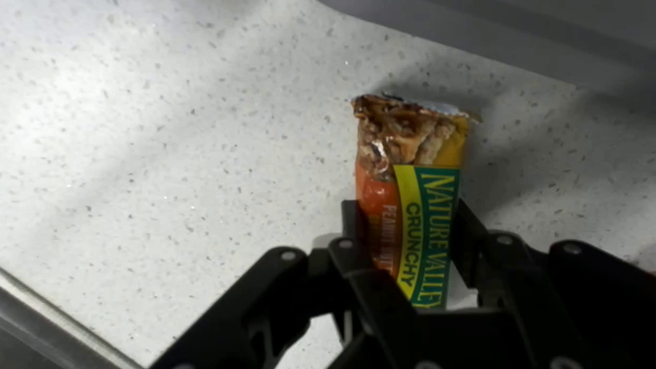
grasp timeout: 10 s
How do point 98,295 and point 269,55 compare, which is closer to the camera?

Point 269,55.

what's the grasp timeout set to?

The grasp timeout is 10 s.

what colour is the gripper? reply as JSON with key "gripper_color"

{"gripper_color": "black"}

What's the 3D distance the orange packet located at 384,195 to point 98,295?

18.6 centimetres.

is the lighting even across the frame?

No, it's brighter on the left and darker toward the right.

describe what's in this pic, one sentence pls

A black gripper is at a Nature Valley Crunchy bar in its wrapper, over a pale speckled surface.

